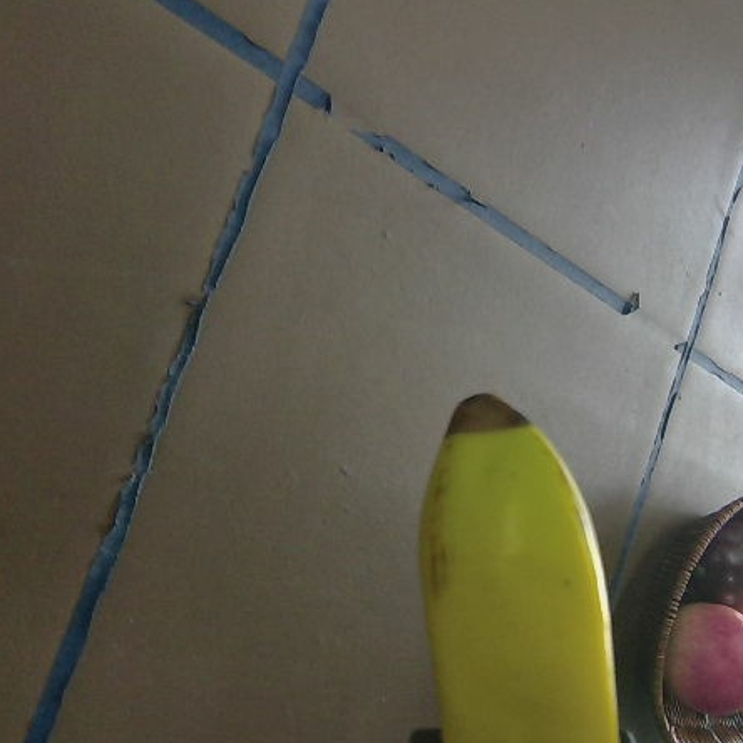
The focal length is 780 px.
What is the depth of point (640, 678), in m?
0.64
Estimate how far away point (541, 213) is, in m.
0.49
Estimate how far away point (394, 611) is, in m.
0.45
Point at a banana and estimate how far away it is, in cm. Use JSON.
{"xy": [512, 576], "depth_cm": 12.3}
